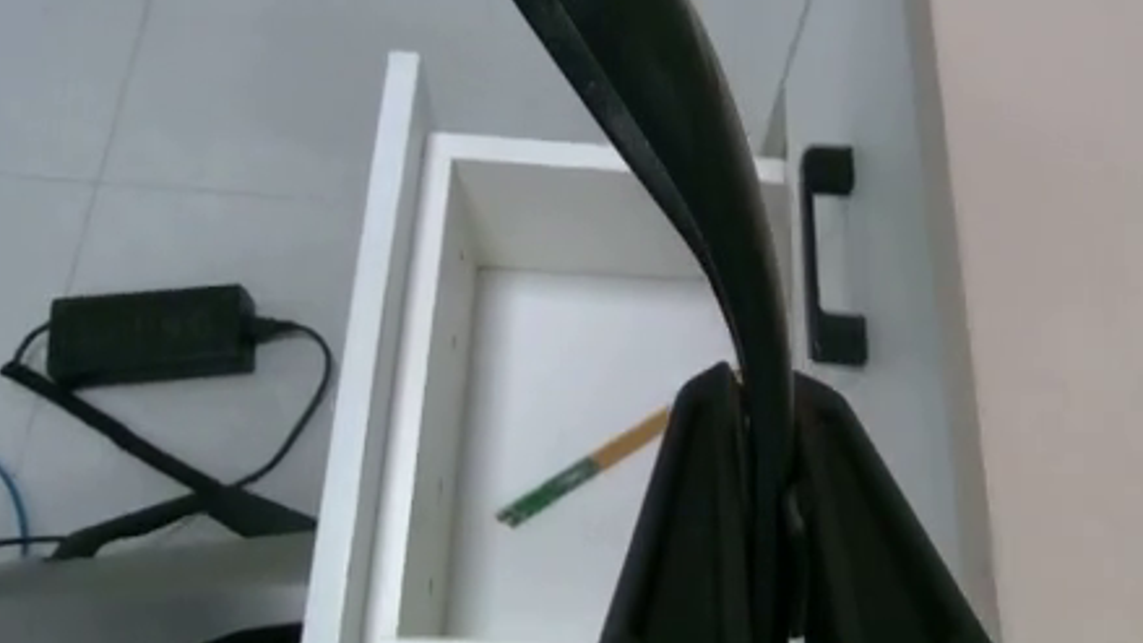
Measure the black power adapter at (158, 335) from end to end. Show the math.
Real span ≈ 22.5 cm
Edge pixels: (48, 344), (253, 328)
Apparent span = √((253 − 48)² + (344 − 328)²) = 206 px
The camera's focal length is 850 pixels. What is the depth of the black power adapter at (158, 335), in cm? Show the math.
Depth = focal length × real span / apparent span = 850 × 22.5 / 206 = 92.8 cm
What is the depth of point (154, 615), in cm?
66.6
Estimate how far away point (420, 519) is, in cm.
48.2
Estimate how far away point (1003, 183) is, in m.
0.22
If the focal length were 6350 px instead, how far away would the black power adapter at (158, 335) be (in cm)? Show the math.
Depth = focal length × real span / apparent span = 6350 × 22.5 / 206 = 693.6 cm
